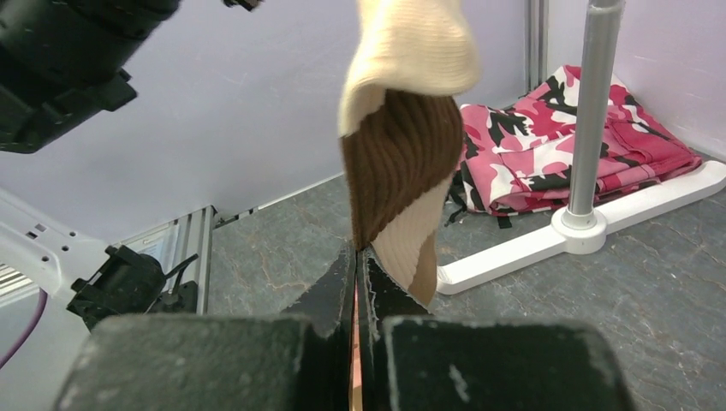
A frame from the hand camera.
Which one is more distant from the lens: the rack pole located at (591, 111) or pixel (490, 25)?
pixel (490, 25)
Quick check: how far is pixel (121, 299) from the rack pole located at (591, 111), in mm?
505 millimetres
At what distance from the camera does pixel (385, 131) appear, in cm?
11.7 centimetres
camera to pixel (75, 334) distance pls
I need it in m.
0.557 metres
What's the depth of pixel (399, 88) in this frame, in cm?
10.6 centimetres
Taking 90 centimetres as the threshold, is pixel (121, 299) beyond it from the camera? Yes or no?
no
